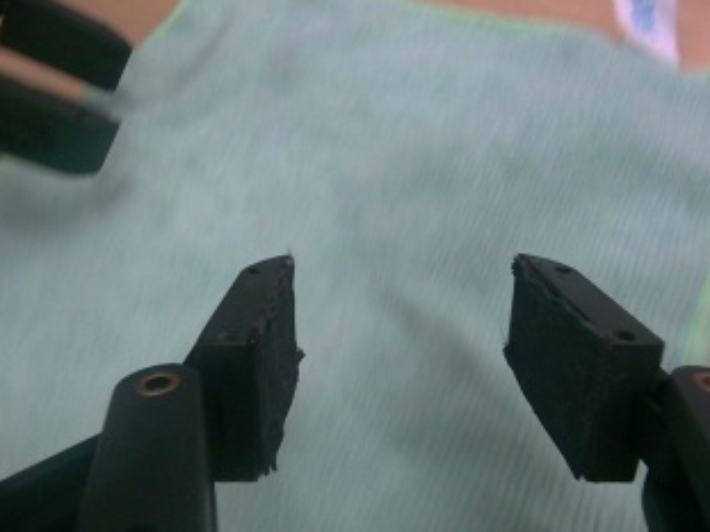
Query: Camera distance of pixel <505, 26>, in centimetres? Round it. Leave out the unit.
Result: 21
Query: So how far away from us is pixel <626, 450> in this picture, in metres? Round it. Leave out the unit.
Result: 0.07
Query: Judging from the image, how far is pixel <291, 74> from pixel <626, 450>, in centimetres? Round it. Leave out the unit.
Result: 19
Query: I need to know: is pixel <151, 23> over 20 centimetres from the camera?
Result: yep
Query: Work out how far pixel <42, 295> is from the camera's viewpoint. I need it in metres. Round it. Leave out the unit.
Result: 0.17
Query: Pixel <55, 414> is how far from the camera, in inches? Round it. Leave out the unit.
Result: 6
